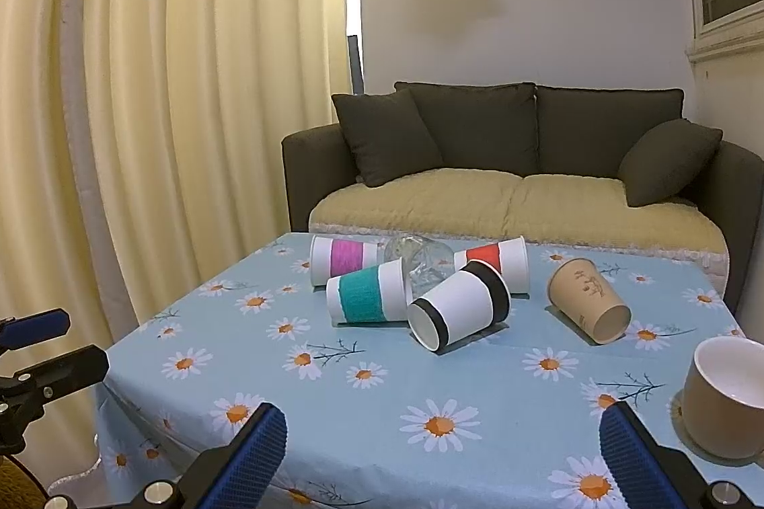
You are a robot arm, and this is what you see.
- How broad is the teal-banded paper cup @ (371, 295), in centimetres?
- 6.1cm
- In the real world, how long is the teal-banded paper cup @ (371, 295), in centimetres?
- 9.8cm or so.
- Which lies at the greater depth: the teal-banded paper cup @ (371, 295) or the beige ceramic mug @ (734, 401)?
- That's the teal-banded paper cup.
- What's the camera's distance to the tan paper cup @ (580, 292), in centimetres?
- Its depth is about 42.4cm.
